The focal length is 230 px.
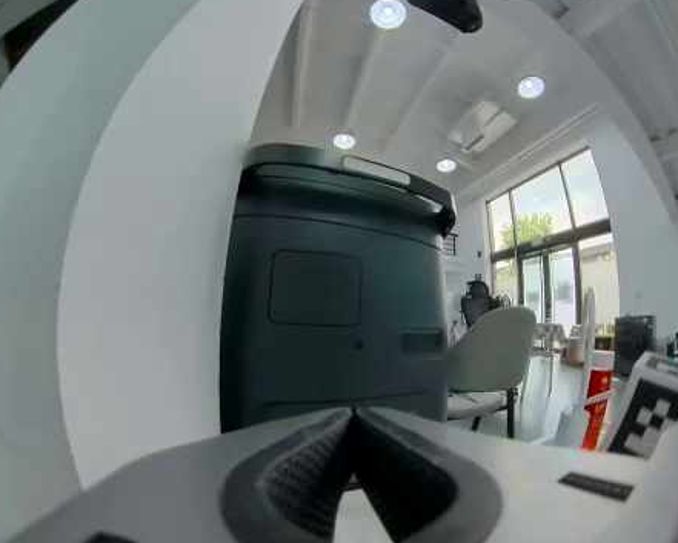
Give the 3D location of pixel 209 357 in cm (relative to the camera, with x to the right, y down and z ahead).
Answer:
(-15.9, 10.2, 25.2)

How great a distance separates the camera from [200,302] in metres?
0.23

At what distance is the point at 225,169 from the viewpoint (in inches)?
10.94

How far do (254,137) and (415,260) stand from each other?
6450 mm

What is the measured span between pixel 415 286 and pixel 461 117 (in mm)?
5642

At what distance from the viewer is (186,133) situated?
0.549ft

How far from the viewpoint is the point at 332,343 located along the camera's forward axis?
1.192 feet

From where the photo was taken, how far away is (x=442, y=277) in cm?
48.8

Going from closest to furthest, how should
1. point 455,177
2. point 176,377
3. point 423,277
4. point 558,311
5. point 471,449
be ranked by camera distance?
point 471,449
point 176,377
point 423,277
point 558,311
point 455,177

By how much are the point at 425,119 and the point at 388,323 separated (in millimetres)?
5819

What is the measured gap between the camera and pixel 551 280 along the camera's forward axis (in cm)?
387.2

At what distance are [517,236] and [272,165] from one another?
20.313ft

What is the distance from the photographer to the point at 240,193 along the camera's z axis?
0.39 metres

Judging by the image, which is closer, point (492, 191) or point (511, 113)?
point (511, 113)

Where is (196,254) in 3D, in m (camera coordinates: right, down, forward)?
(-0.148, -0.020, 0.221)

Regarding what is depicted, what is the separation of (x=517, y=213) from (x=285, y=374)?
640.9cm

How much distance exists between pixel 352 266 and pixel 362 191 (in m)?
0.15

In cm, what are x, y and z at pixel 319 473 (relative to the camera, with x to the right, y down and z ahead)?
(-0.9, 7.8, 7.1)

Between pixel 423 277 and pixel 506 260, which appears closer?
pixel 423 277

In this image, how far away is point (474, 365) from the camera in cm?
59.6

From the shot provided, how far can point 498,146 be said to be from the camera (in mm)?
4423

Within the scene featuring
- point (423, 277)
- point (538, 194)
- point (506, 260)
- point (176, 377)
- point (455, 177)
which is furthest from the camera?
point (455, 177)

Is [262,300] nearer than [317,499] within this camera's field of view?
No
